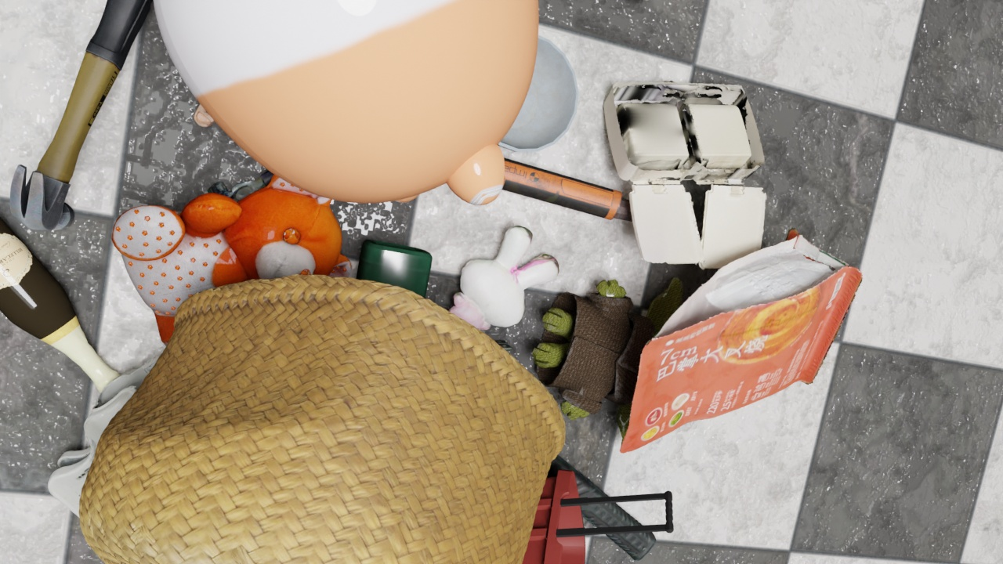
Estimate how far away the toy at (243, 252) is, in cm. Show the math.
Opposite edges: (128, 276), (331, 199)
True size ~ 18.0 cm
Size in pixels = sqrt((331 - 128)**2 + (276 - 199)**2) = 217 px
Focal length ~ 720 px
Depth = focal length * true size / size in pixels = 720 * 18.0 / 217 = 59.7 cm
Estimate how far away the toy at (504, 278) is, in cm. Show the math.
Opposite edges: (531, 232), (460, 318)
True size ~ 10.6 cm
Size in pixels = sqrt((531 - 460)**2 + (318 - 232)**2) = 112 px
Depth = focal length * true size / size in pixels = 720 * 10.6 / 112 = 68.1 cm
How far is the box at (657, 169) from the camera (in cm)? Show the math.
Opposite edges: (684, 83), (684, 264)
True size ~ 17.2 cm
Size in pixels = 264 - 83 = 181 px
Depth = focal length * true size / size in pixels = 720 * 17.2 / 181 = 68.4 cm
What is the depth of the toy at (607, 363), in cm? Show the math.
Opposite edges: (678, 278), (568, 417)
True size ~ 17.3 cm
Size in pixels = sqrt((678 - 568)**2 + (417 - 278)**2) = 177 px
Depth = focal length * true size / size in pixels = 720 * 17.3 / 177 = 70.4 cm
